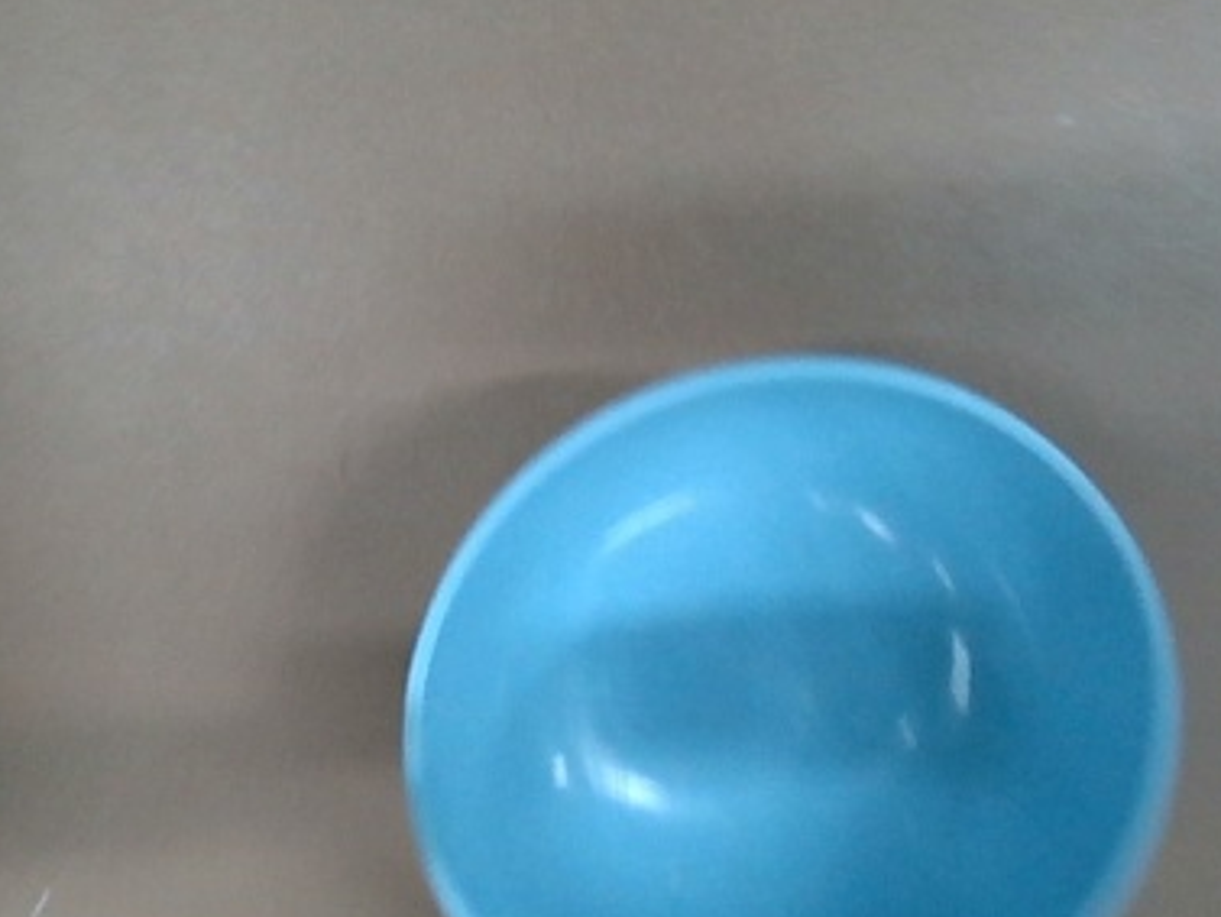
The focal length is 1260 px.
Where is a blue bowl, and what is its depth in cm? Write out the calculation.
Location: (795, 665)
Edge pixels: (412, 792), (1174, 654)
Size in pixels = sqrt((1174 - 412)**2 + (792 - 654)**2) = 774 px
Physical size ~ 14.3 cm
Distance = focal length * physical size / size in pixels = 1260 * 14.3 / 774 = 23.3 cm
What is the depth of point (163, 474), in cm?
25.2
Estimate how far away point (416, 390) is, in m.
0.249
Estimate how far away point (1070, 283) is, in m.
0.246
